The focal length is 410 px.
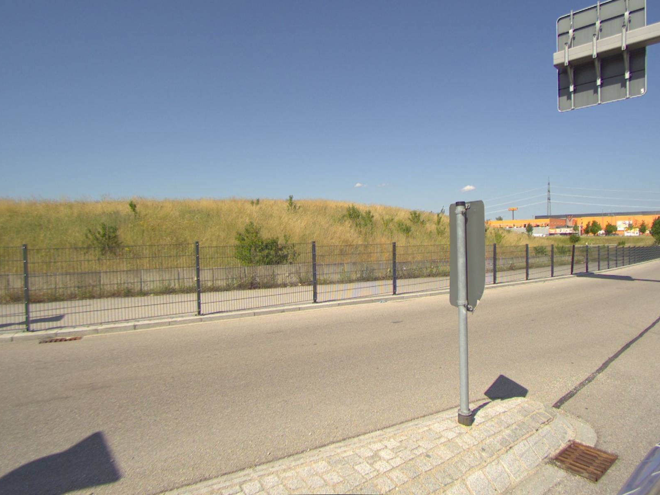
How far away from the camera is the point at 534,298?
1046 centimetres

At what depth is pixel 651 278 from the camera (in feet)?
57.8

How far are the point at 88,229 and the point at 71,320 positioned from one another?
8.74 m

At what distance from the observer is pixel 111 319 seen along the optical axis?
7.69 meters

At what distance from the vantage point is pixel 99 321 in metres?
7.45

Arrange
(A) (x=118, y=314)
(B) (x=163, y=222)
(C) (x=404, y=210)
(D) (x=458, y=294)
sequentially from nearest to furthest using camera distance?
1. (A) (x=118, y=314)
2. (D) (x=458, y=294)
3. (B) (x=163, y=222)
4. (C) (x=404, y=210)

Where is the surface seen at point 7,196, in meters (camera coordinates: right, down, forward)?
(-15.55, -2.35, 20.11)

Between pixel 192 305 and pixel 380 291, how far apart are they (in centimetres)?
530

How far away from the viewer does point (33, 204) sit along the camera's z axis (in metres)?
19.2

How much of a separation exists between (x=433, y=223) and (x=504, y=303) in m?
23.6

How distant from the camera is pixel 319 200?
3726 centimetres

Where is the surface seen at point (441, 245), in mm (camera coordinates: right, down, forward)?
(8029, -151, 29058)

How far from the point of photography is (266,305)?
8492 millimetres

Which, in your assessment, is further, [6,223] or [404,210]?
[404,210]

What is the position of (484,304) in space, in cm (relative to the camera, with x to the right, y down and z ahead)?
(356, 127, 939)

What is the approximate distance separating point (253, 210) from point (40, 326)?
58.8 feet

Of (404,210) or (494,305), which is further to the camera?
(404,210)

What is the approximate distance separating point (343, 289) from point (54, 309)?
23.7 feet

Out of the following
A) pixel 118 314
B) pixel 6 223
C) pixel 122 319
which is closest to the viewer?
pixel 122 319

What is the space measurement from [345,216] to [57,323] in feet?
66.9

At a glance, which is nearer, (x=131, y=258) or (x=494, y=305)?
(x=494, y=305)

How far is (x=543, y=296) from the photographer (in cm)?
1091

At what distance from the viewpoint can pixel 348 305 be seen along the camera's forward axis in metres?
9.01
